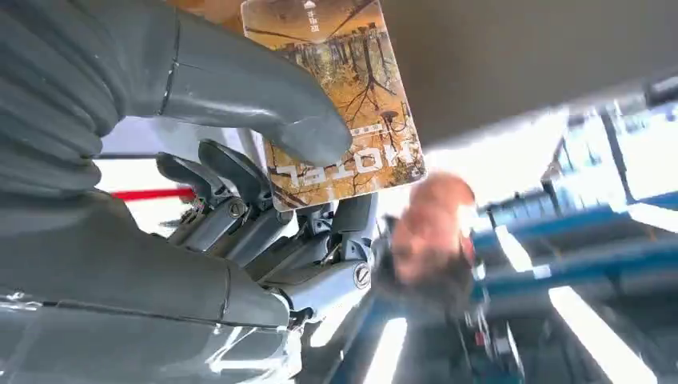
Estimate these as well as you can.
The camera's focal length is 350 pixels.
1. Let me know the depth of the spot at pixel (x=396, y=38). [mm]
It's 301 millimetres away.
